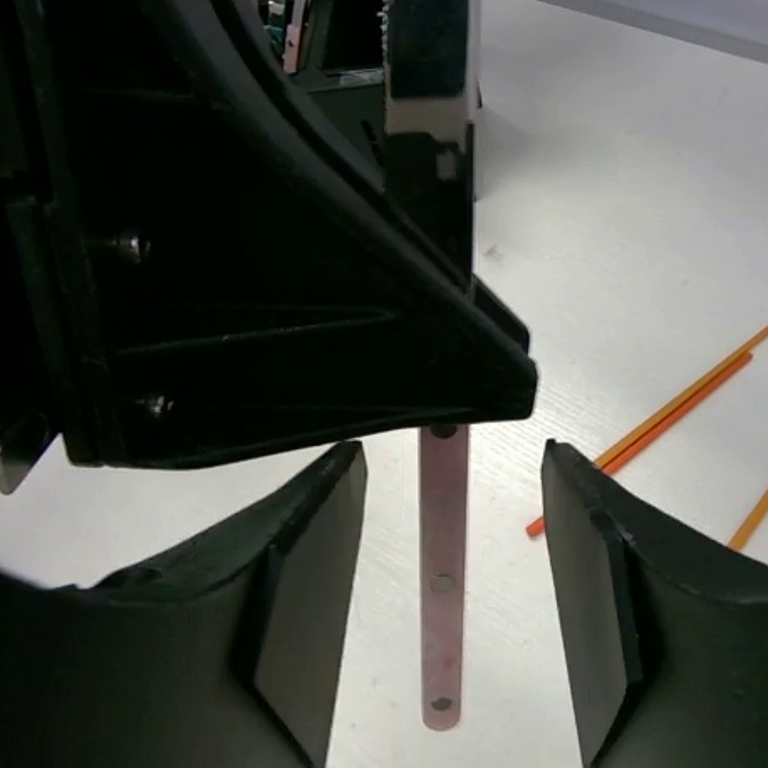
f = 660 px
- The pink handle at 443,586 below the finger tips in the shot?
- yes
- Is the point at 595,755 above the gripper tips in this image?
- no
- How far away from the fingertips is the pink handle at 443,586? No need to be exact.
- 32 mm
